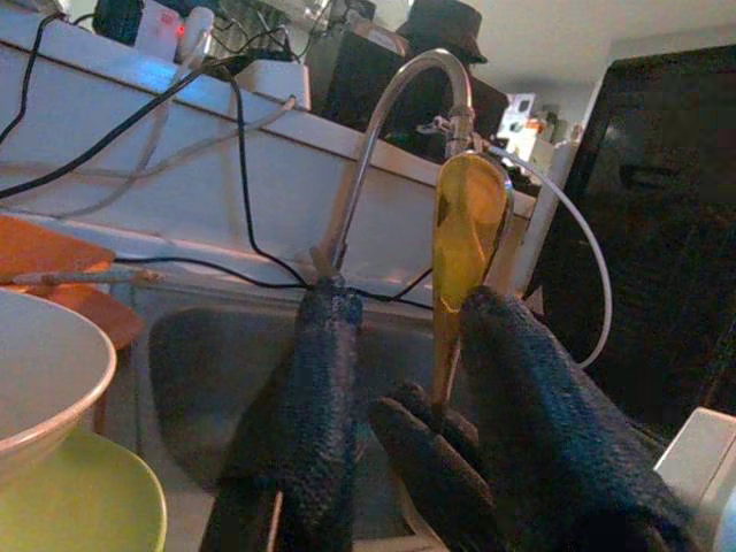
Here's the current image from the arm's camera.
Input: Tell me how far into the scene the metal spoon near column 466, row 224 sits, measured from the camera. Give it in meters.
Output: 0.102 meters
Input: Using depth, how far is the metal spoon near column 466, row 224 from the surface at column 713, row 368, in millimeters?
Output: 571 millimeters
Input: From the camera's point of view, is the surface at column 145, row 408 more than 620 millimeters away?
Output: No
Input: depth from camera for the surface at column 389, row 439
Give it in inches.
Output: 5.2 inches
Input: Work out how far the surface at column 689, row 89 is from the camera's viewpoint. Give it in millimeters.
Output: 584 millimeters
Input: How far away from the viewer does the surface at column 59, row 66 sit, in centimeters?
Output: 48.5 centimeters
